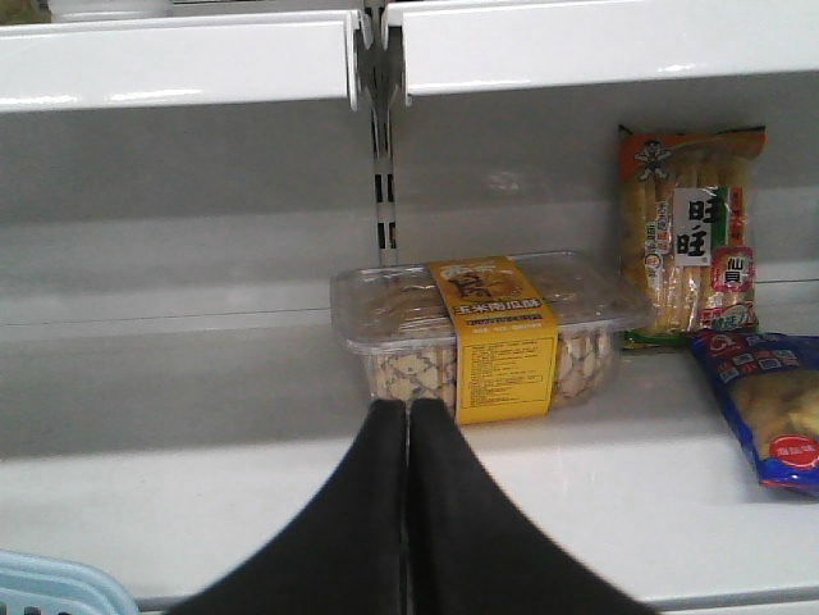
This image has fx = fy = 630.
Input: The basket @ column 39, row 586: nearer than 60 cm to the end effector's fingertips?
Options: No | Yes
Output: Yes
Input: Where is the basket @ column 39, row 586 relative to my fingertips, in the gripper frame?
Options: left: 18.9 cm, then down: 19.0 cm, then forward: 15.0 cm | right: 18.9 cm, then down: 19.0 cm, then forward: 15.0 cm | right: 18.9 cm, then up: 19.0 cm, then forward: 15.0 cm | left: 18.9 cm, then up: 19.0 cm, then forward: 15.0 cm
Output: left: 18.9 cm, then down: 19.0 cm, then forward: 15.0 cm
